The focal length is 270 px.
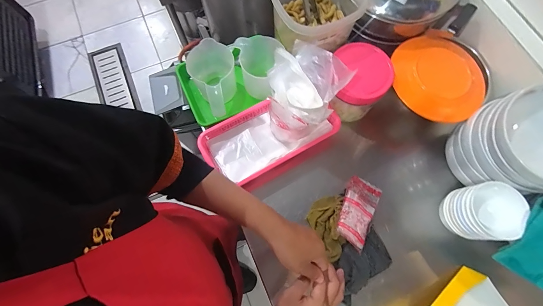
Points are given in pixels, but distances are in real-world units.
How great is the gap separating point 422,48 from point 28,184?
63.4 centimetres

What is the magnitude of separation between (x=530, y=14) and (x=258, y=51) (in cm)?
54.3

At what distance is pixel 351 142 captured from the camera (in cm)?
59.9

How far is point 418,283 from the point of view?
51.0cm

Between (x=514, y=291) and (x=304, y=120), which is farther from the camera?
(x=514, y=291)

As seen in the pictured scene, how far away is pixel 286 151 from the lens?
55.6 centimetres

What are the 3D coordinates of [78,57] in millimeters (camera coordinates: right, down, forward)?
(-1159, -573, 1602)

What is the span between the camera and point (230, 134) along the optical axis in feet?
1.883

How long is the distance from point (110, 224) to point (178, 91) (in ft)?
2.841

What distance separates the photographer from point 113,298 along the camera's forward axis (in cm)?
17.3

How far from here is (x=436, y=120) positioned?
525mm

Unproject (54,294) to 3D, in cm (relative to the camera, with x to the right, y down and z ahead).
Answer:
(-12.7, 8.3, 15.6)

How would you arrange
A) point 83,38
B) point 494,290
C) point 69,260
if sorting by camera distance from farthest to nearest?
point 83,38 → point 494,290 → point 69,260

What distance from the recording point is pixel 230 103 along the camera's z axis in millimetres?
616

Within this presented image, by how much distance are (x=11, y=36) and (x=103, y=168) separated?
5.853 feet

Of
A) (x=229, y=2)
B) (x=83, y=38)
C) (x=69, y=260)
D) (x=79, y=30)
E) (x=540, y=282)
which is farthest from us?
(x=79, y=30)

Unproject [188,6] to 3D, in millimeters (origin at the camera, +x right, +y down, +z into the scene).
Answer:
(-392, -687, 1254)

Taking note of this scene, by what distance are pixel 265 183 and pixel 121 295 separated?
1.437 feet

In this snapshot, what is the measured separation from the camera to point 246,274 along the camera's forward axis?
1.207 metres

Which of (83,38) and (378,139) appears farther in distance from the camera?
(83,38)

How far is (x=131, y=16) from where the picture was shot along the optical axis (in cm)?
167.5

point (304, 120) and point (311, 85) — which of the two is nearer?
point (311, 85)

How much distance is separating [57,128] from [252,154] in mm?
389
